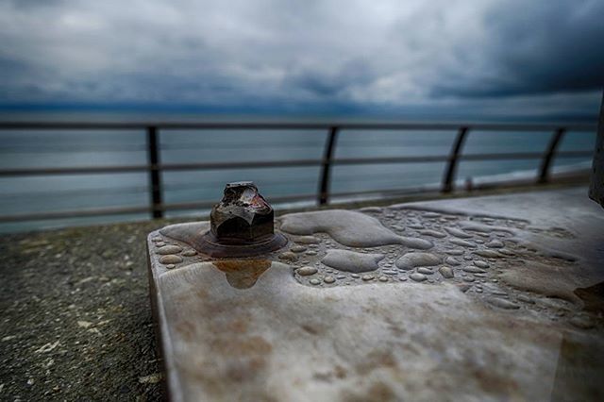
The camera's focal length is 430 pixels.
- I'd like the real length of the vertical railing post at (154, 172), please. Use m.
- 1.05 m.
- What's the depth to the vertical railing post at (154, 172) (m)?
- 4.95 m.
